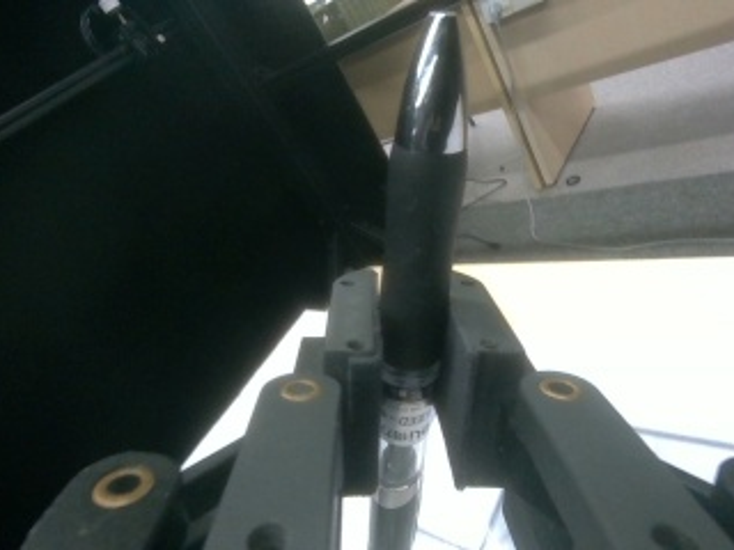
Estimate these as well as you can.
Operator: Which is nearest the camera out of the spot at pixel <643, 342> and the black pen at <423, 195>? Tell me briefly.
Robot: The closer one is the black pen at <423, 195>.
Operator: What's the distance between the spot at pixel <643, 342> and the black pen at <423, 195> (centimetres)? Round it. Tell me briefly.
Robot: That's roughly 30 centimetres.
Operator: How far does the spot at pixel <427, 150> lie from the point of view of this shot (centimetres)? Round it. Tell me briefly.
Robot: Close to 8 centimetres.
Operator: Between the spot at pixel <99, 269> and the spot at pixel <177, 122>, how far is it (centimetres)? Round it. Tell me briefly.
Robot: 40 centimetres or so.
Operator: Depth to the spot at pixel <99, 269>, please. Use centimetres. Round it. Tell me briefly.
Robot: 110 centimetres from the camera.
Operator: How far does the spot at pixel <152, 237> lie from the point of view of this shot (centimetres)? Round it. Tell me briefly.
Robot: 118 centimetres from the camera.
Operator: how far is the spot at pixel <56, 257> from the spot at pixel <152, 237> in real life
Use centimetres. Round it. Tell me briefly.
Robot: ~21 centimetres
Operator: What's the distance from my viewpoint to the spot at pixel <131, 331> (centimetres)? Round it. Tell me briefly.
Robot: 114 centimetres or so.
